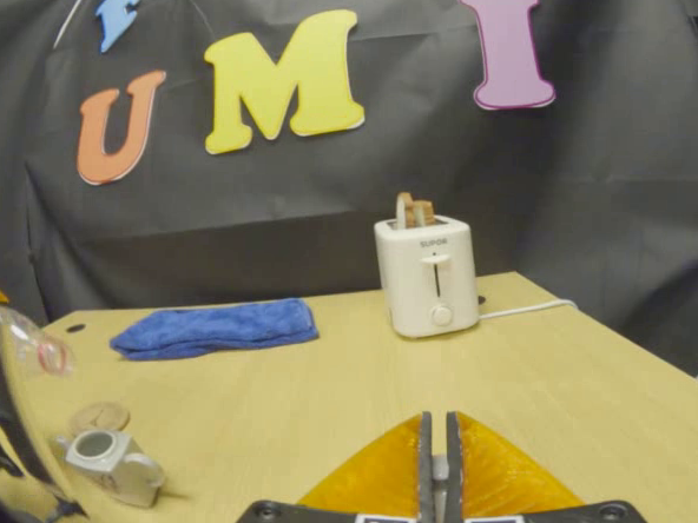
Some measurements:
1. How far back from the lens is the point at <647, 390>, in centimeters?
26.6 cm
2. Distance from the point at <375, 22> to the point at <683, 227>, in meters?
0.765 m
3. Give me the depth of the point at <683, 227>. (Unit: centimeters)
54.7 cm
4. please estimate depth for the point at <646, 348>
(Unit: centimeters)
64.0 cm
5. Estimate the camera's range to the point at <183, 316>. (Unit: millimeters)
661 mm
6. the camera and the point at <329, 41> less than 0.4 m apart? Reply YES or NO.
NO
